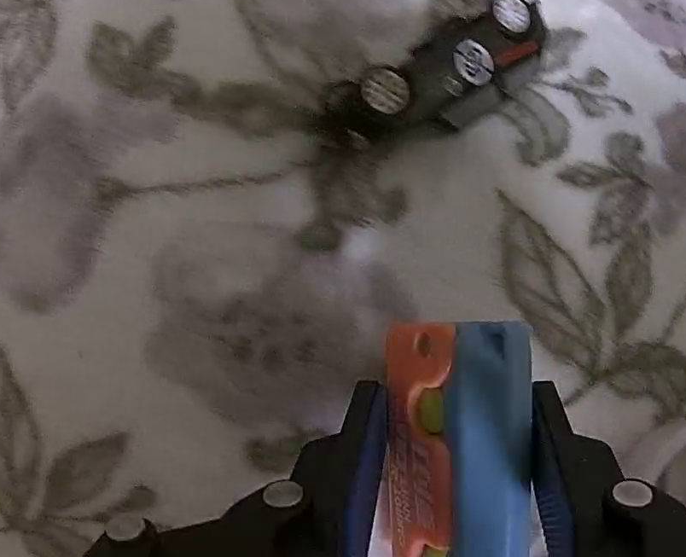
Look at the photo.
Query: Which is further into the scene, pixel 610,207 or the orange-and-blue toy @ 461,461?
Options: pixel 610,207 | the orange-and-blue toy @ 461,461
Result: pixel 610,207
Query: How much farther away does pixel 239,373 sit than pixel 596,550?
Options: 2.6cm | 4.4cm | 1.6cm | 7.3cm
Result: 7.3cm
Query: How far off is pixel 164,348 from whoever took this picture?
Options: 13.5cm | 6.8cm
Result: 13.5cm
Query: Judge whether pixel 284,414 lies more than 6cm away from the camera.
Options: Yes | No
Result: Yes
